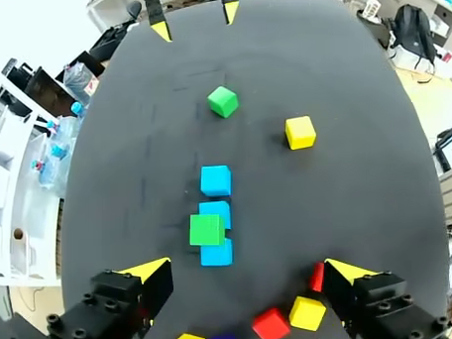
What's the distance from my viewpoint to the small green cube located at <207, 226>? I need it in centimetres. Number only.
20
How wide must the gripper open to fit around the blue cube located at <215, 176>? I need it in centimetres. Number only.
4
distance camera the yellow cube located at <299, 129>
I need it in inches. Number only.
10
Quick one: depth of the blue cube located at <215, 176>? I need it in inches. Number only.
10
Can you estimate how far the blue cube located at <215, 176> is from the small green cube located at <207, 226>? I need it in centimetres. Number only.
7
